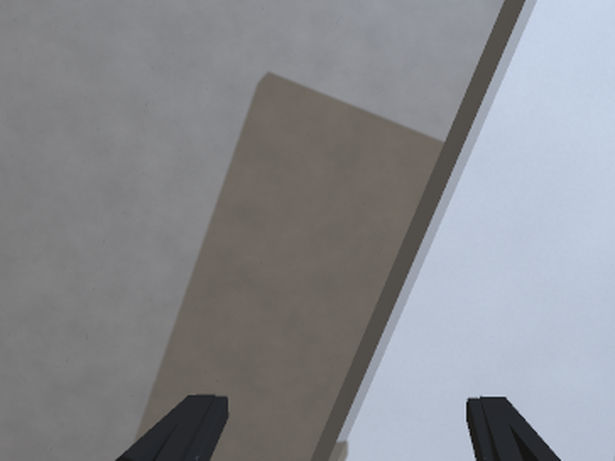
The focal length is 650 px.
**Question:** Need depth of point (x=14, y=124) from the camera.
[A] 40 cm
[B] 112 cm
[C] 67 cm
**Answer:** B

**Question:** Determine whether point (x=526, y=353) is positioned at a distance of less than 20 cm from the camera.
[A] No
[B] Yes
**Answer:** B

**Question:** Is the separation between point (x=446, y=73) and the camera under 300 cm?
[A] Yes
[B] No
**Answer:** A

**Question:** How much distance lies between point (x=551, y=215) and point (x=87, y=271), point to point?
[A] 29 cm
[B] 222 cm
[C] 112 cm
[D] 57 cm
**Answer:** C

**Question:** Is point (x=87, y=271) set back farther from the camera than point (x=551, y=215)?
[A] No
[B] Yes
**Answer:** B

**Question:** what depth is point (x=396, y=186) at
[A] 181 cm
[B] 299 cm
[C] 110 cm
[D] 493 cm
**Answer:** C

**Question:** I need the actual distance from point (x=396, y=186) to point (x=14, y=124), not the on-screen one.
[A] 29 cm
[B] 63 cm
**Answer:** B

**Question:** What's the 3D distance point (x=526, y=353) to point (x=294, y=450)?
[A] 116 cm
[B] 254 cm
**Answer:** A

